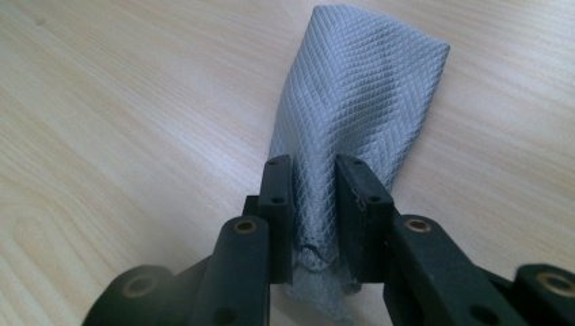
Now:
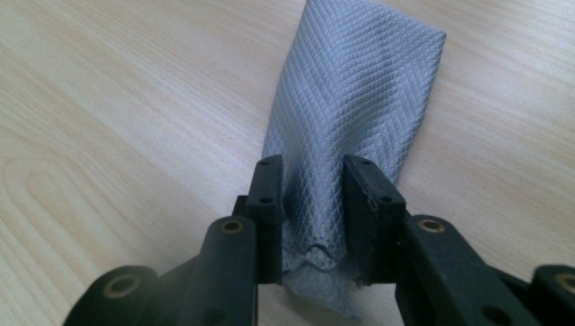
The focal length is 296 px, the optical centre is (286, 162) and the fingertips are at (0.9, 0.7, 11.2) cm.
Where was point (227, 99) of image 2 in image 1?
[216, 136]
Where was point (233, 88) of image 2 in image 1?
[223, 124]
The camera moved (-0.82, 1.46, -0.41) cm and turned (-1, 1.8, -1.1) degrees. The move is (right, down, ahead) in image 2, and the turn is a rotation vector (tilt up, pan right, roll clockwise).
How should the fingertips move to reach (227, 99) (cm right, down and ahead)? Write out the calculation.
Match in image 1: (216, 136)
Lens distortion: small
Corrected for the turn = (216, 136) rotated by (1, -1.8, 1.1) degrees = (207, 129)
Shift in y = 129 - 99 = 30 px
Pixels from centre = 129 - 162 = -33 px
Depth = (focal length · move down - pixels from centre · move ahead) / shift = (296 · 1.46 - (-33) · (-0.41)) / 30 = (432.16 - 13.53) / 30 = 418.63 / 30 = 14.0 cm
Right of the camera = (x - centre x) · depth / focal length = (227 - 286) · 14.0 / 296 = -2.8 cm
Down from the camera = (y - centre y) · depth / focal length = (99 - 162) · 14.0 / 296 = -3.0 cm
From the fingertips = (right, down, depth) - fingertips = (-2.8, -3.0, 14.0) - (0.9, 0.7, 11.2) = (-3.7, -3.7, 2.8) cm
Between the fingers? no
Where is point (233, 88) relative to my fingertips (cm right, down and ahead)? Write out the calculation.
Match in image 1: (223, 124)
Lens distortion: small
Corrected for the turn = (223, 124) rotated by (1, -1.8, 1.1) degrees = (214, 117)
Shift in y = 117 - 88 = 29 px
Pixels from centre = 117 - 162 = -45 px
Depth = (focal length · move down - pixels from centre · move ahead) / shift = (296 · 1.46 - (-45) · (-0.41)) / 29 = (432.16 - 18.45) / 29 = 413.71 / 29 = 14.3 cm
Right of the camera = (x - centre x) · depth / focal length = (233 - 286) · 14.3 / 296 = -2.6 cm
Down from the camera = (y - centre y) · depth / focal length = (88 - 162) · 14.3 / 296 = -3.6 cm
From the fingertips = (right, down, depth) - fingertips = (-2.6, -3.6, 14.3) - (0.9, 0.7, 11.2) = (-3.5, -4.3, 3.1) cm
Between the fingers? no
